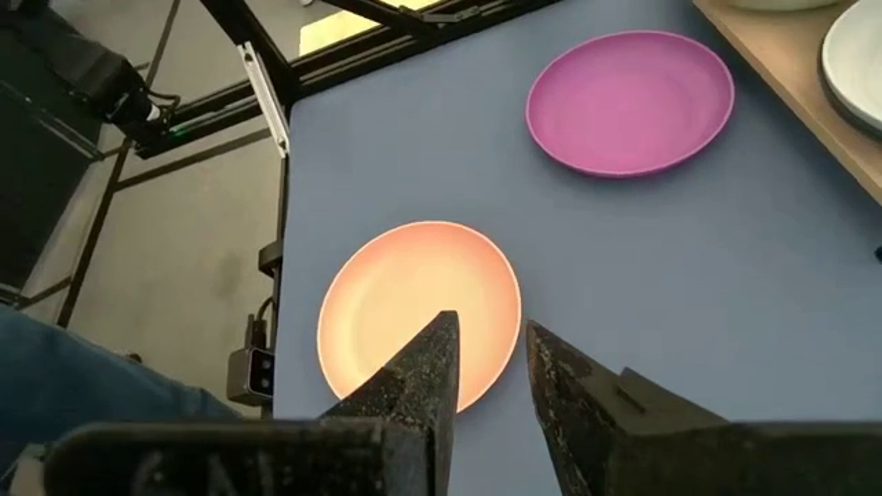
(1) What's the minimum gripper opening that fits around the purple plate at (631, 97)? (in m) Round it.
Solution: 0.19 meters
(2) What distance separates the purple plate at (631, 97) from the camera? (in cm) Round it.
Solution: 46 centimeters
